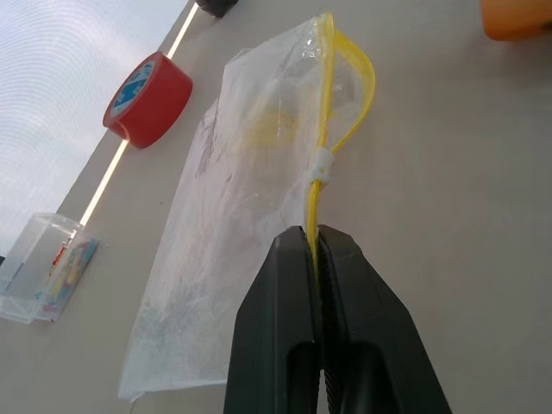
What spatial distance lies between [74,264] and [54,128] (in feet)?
1.392

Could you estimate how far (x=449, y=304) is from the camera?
0.354ft

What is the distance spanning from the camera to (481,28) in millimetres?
156

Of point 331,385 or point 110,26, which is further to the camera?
point 110,26

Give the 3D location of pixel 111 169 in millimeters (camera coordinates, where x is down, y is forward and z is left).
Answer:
(-50, 424, 205)

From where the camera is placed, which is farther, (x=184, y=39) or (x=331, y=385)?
(x=184, y=39)

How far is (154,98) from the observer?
0.359 metres

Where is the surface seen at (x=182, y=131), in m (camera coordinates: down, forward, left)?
(-0.079, 0.344, 0.094)

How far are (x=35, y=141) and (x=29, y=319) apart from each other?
0.446 m

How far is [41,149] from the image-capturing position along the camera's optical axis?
0.620 metres

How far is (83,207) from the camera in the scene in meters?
0.419

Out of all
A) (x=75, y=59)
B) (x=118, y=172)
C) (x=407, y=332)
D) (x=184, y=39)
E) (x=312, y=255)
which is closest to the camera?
(x=407, y=332)

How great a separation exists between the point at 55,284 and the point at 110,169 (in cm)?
16.4

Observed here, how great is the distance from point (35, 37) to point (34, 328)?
51.9 centimetres

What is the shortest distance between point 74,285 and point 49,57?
494 mm

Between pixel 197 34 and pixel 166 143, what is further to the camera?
pixel 197 34

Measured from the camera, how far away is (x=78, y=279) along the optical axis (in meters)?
0.321

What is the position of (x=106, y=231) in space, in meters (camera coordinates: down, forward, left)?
(0.022, 0.339, 0.169)

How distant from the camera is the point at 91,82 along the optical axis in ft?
2.128

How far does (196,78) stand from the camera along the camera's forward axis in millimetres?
394

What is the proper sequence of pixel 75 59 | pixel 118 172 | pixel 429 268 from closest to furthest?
pixel 429 268 → pixel 118 172 → pixel 75 59

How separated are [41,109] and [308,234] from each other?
0.700 m

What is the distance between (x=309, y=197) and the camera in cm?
9.7
